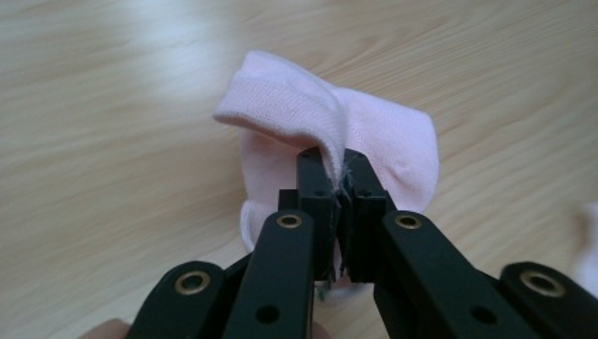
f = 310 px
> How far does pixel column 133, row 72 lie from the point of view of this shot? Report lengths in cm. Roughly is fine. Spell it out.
Eighteen centimetres.
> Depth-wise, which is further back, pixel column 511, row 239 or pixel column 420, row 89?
Pixel column 420, row 89.
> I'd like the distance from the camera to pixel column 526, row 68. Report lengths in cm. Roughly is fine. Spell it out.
Twenty-four centimetres.
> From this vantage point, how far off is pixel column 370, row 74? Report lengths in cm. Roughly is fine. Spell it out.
Twenty-one centimetres.
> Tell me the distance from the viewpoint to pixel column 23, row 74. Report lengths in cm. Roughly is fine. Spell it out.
Seventeen centimetres.
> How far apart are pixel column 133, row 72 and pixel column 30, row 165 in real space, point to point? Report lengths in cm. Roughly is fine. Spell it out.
Seven centimetres.
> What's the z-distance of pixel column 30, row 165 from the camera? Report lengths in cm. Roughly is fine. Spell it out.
Fourteen centimetres.
